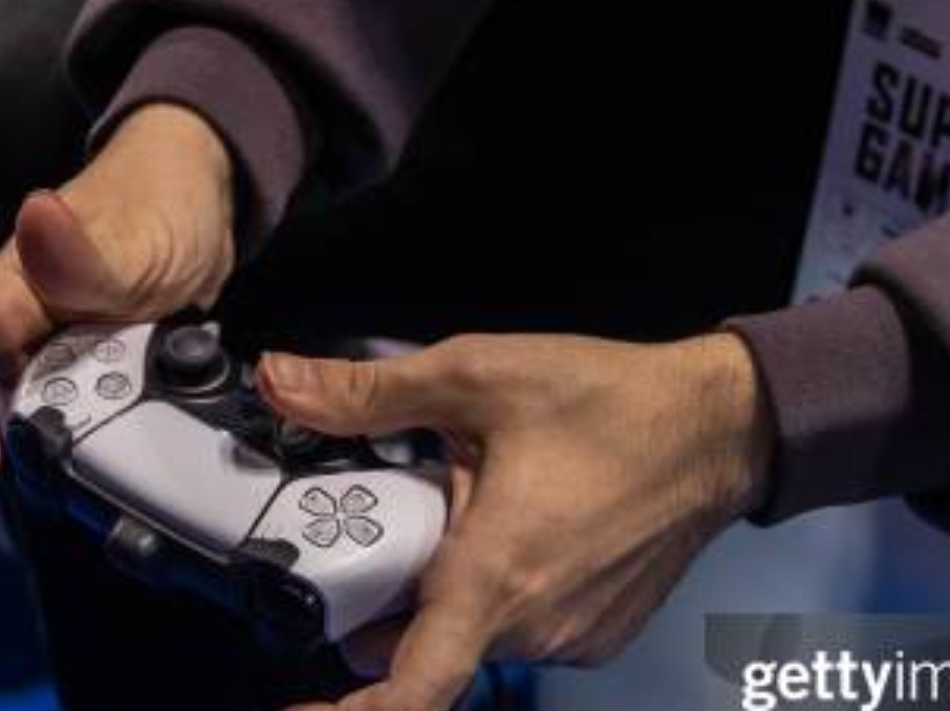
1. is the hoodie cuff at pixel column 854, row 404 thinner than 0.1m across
Yes.
